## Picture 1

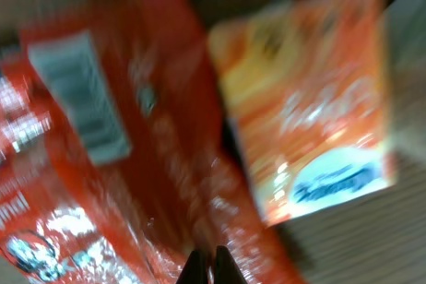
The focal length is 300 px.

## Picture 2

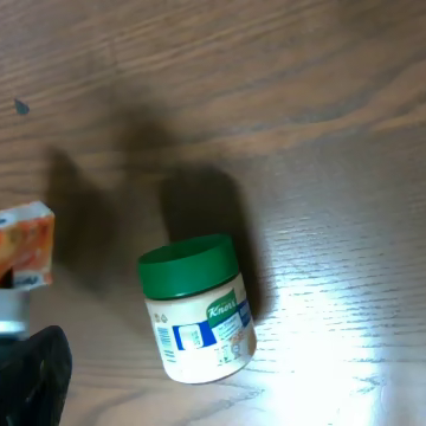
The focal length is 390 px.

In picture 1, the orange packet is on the right.
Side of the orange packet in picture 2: left.
